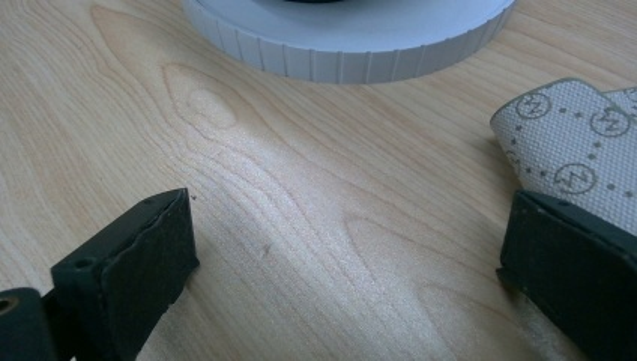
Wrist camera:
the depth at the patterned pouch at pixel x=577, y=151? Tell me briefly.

That's 9 cm.

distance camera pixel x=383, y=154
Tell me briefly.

Looks like 11 cm.

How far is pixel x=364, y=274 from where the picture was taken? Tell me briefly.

9 cm, roughly.

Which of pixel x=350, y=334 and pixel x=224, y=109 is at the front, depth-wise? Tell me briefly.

Pixel x=350, y=334 is the nearer one.

